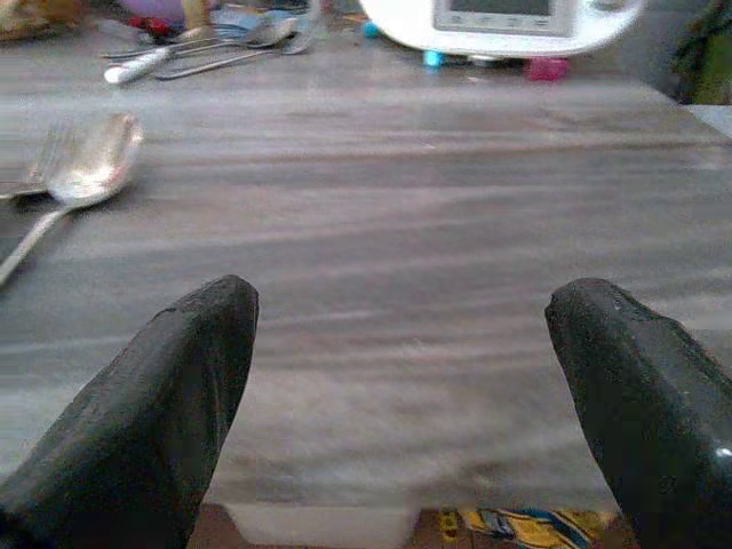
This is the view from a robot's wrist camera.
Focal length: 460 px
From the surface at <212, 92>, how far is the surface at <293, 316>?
Looks like 0.263 metres.
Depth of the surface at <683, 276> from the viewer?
I'd say 0.194 metres.
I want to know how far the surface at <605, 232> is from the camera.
That's 0.218 metres.
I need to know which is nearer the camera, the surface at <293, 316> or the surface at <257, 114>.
It's the surface at <293, 316>.
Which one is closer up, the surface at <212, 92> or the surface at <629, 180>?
Should be the surface at <629, 180>.
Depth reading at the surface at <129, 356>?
About 0.066 metres from the camera.
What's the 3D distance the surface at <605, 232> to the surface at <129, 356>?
I get 0.214 metres.
